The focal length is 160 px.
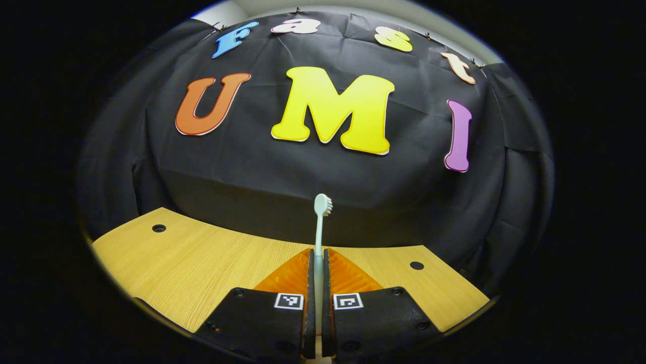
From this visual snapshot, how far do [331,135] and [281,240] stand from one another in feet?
1.422

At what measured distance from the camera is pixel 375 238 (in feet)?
1.834

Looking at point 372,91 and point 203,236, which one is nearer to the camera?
point 203,236

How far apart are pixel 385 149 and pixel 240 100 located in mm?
553

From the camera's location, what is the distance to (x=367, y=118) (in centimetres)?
49.2

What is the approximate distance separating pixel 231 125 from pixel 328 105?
1.125 feet

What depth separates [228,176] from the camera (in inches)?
18.83

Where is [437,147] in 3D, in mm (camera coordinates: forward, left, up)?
(497, -455, 165)

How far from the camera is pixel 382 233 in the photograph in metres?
0.555

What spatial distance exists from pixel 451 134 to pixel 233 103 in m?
0.868

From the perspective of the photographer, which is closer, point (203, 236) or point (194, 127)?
point (203, 236)

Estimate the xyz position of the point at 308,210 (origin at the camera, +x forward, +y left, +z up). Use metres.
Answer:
(0.518, 0.043, -0.096)

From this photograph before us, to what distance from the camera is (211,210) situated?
1.589 ft

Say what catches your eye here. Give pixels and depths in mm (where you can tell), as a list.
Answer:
- wooden desktop [202, 263]: 234 mm
- pale green toothbrush [320, 230]

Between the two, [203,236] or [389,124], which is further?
[389,124]

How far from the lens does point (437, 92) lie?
1.539 feet

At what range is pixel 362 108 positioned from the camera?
0.486 meters

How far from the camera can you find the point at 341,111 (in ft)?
1.592
